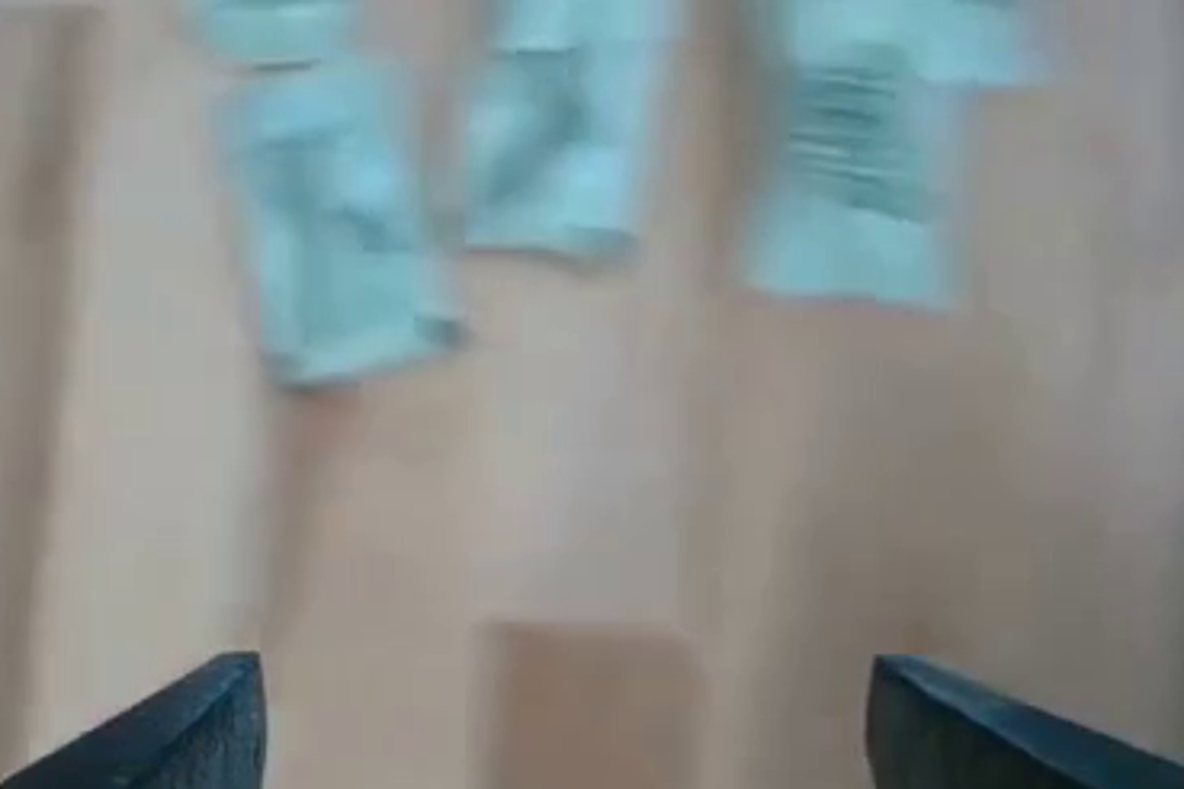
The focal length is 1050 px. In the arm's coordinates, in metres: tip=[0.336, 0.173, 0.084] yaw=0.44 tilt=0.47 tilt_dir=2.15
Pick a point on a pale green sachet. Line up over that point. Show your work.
Pale green sachet: at (354, 293)
Spot straight below the gripper: (573, 663)
Offset right in the image: about -0.043 m
Offset up in the image: about 0.071 m
Image right, in the arm's axes = (cos(yaw), sin(yaw)) = (cos(0.44), sin(0.44)) = (0.905, 0.426)
Image up, in the arm's axes = (-sin(yaw), cos(yaw)) = (-0.426, 0.905)
Move = offset right * image right + offset up * image up = -0.043 * (0.905, 0.426) + 0.071 * (-0.426, 0.905) = (-0.069, 0.046) m
Goal = tip + move = (0.336, 0.173) + (-0.069, 0.046) = (0.267, 0.219) m
Length of the move = sqrt((-0.069)^2 + 0.046^2) = 0.083 m
Lined up to begin with (within 0.02 m)? 0.083 >= 0.02, so no
